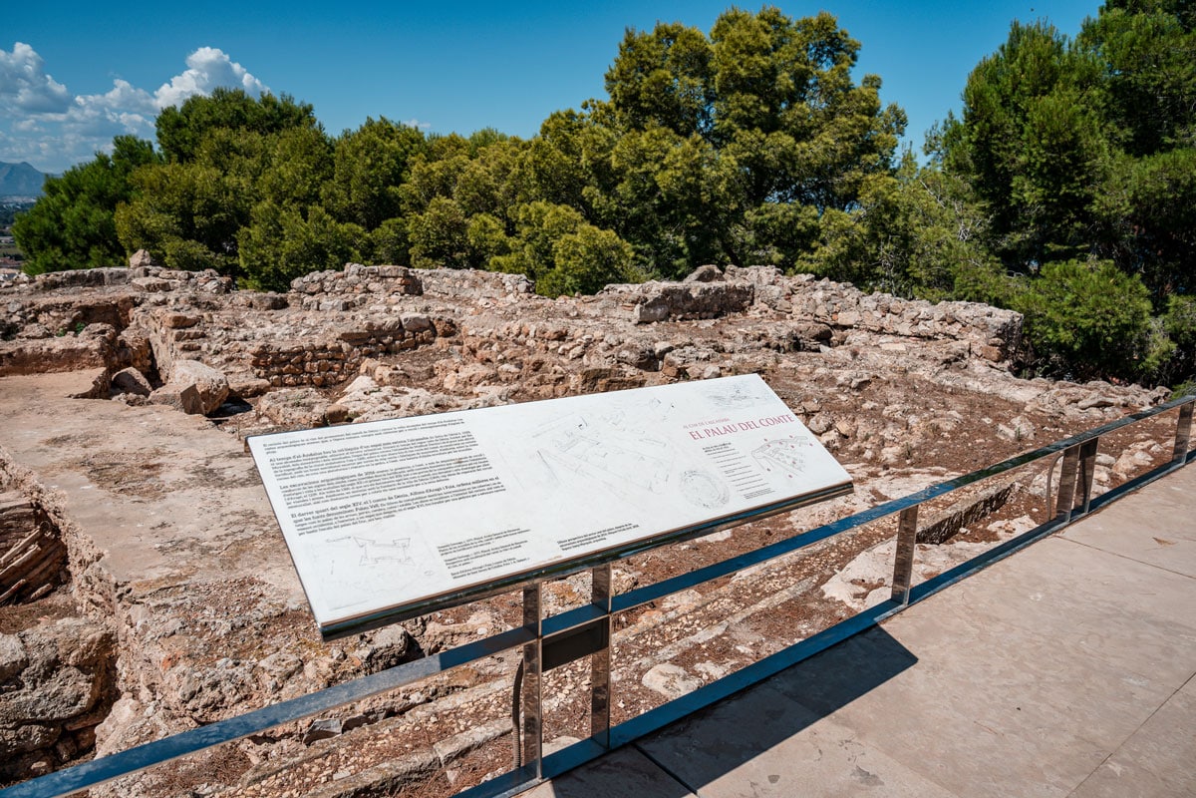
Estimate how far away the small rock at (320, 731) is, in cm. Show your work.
Edges: (302, 737), (342, 724)
Actual size ≈ 18.7 cm
Apparent size = sqrt((342 - 302)^2 + (737 - 724)^2) = 42 px
Focal length ≈ 730 px
Distance from the camera = focal length * actual size / apparent size = 730 * 18.7 / 42 = 325.0 cm
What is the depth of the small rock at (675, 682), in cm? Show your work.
Edges: (649, 669), (692, 691)
Actual size ≈ 22.0 cm
Apparent size = sqrt((692 - 649)^2 + (691 - 669)^2) = 48 px
Distance from the camera = focal length * actual size / apparent size = 730 * 22.0 / 48 = 334.6 cm
